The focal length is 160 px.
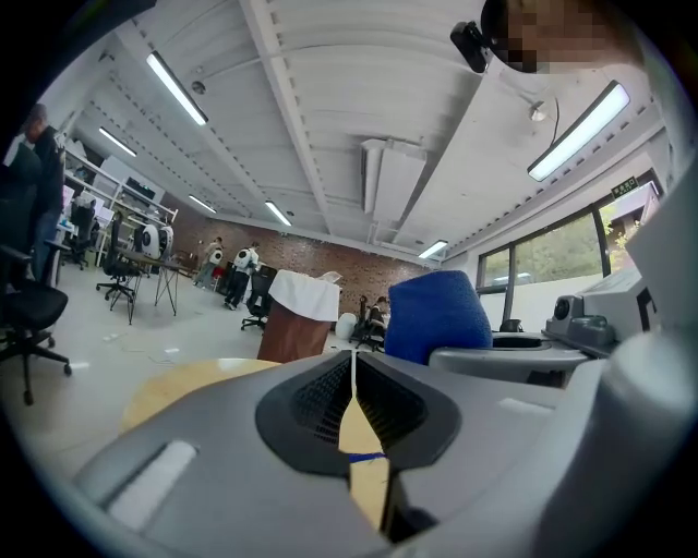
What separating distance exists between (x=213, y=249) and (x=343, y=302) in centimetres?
409.9

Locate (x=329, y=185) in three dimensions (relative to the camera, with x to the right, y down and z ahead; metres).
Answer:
(-0.394, -1.579, 2.759)

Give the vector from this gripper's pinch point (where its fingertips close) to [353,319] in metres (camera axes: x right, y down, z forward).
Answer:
(0.042, 1.030, 3.592)

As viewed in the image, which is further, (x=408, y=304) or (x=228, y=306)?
(x=228, y=306)

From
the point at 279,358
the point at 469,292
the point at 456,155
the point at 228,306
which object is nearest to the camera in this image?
the point at 469,292

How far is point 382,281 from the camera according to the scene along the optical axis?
429.0 cm

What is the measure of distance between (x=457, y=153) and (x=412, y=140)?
535 millimetres

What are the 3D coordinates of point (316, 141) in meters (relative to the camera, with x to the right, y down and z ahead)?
(-0.468, -1.771, 1.835)

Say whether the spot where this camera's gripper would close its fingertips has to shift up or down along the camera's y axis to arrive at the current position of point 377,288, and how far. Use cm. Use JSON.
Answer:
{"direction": "down", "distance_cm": 34.8}

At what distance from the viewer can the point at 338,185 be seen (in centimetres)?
269.9

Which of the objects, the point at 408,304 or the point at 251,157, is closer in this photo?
the point at 408,304

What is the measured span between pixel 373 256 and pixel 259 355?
387.5 centimetres

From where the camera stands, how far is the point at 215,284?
12.698ft

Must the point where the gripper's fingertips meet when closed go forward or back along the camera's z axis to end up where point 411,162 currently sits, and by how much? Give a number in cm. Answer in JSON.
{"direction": "forward", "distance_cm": 140.6}

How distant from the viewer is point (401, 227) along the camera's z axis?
10.371 feet

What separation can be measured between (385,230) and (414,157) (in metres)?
2.15

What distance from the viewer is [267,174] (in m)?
2.71

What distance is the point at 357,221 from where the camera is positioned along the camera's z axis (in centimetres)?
370.8

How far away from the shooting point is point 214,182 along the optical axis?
9.844 feet

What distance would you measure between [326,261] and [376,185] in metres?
2.73

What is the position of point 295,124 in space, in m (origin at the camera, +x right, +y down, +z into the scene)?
(-0.660, -1.729, 1.472)

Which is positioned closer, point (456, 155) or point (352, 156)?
point (456, 155)

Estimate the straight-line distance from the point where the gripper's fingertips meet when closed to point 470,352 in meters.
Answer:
0.07

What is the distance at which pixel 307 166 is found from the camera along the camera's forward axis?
2130 millimetres

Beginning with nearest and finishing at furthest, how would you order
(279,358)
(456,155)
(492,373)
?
1. (492,373)
2. (279,358)
3. (456,155)

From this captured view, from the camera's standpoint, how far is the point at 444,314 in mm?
103

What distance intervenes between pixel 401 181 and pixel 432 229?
68.46 inches
